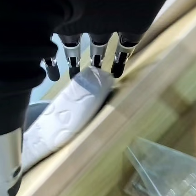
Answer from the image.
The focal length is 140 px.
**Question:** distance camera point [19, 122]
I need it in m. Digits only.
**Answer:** 0.062

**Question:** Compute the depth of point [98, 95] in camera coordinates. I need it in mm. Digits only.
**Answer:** 130

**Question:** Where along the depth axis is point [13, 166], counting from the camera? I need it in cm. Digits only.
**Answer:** 6.8

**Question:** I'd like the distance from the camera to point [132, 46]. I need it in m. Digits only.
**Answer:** 0.128

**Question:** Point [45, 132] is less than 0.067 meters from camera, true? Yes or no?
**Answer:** no

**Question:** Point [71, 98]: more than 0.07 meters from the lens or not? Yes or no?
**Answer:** yes

